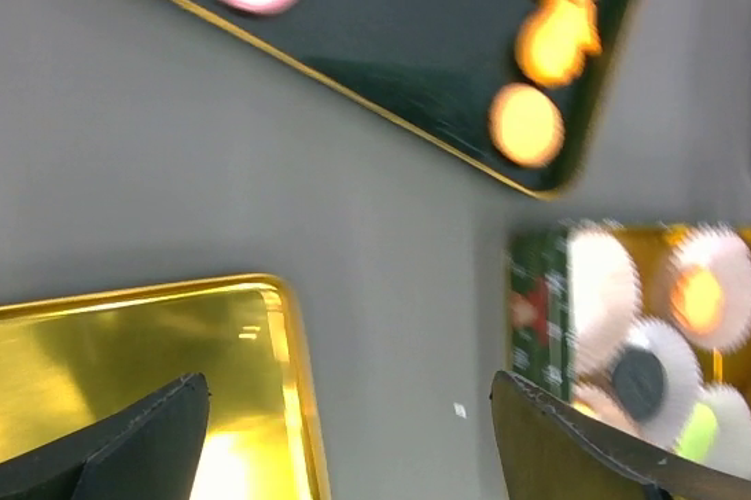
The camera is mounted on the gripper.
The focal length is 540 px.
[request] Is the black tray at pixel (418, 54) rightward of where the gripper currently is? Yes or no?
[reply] Yes.
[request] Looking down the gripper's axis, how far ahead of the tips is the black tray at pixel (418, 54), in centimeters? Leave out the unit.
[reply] 21.4
